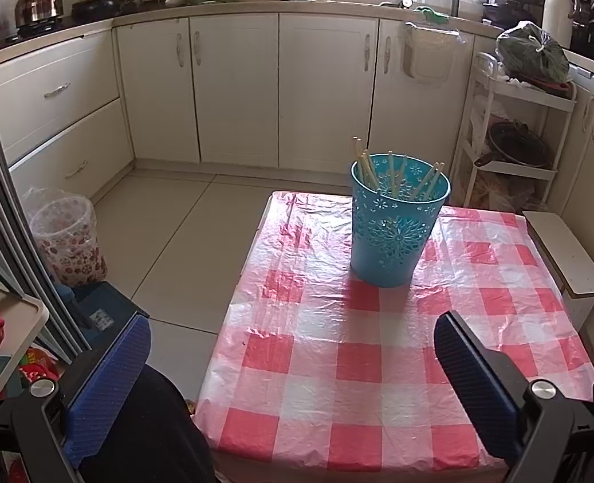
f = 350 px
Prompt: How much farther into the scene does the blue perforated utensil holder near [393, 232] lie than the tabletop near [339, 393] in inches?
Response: 2.6 in.

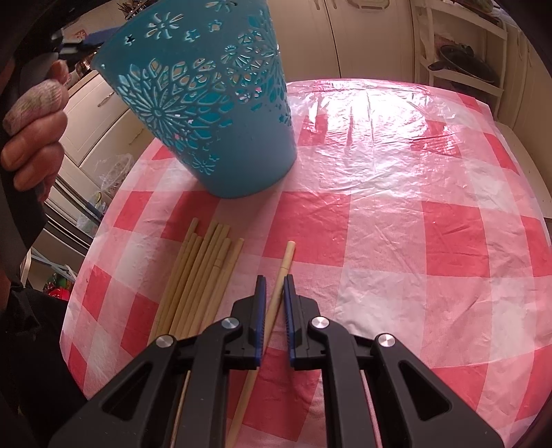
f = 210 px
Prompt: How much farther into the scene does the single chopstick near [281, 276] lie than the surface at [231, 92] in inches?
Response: 1.4 in.

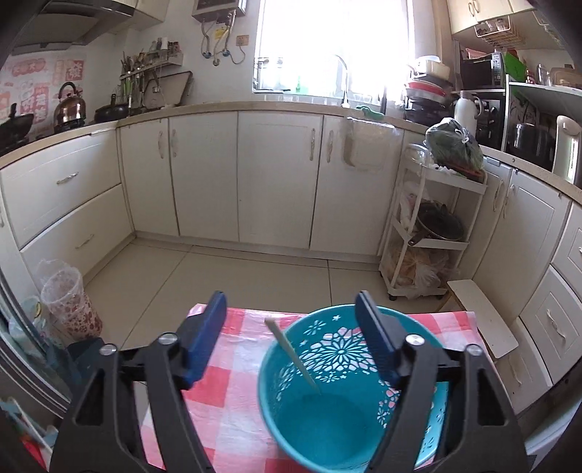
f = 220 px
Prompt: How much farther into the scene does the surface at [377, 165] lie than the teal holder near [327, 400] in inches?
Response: 24.4 in.

